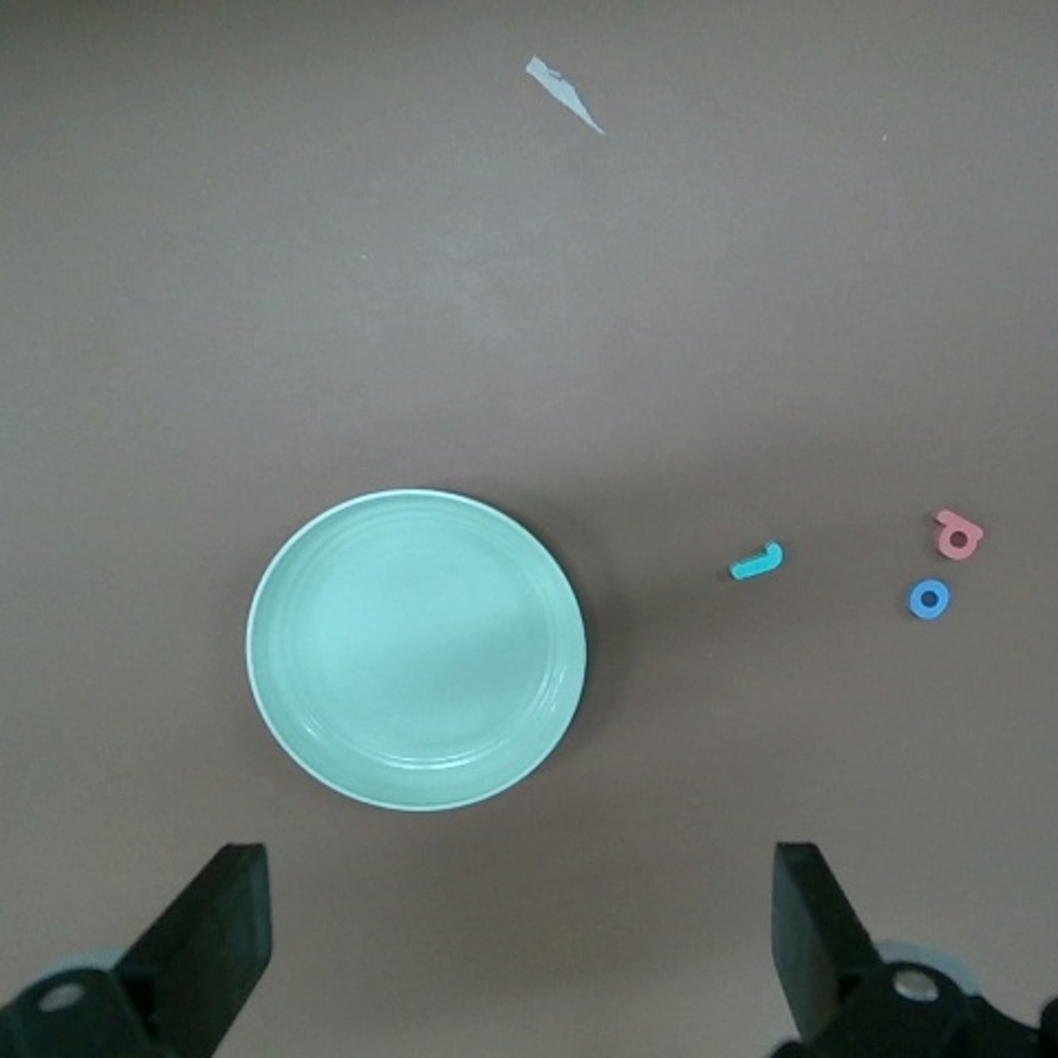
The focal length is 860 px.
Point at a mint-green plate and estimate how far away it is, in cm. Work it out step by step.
Pixel: (417, 629)
Edges: (247, 650), (585, 650)
Span in the image = 585 - 247 = 338 px
True span: about 19.6 cm
Depth = focal length * true span / span in the image = 860 * 19.6 / 338 = 49.9 cm
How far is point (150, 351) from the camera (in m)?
0.48
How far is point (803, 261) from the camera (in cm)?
49.1
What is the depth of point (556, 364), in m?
0.50
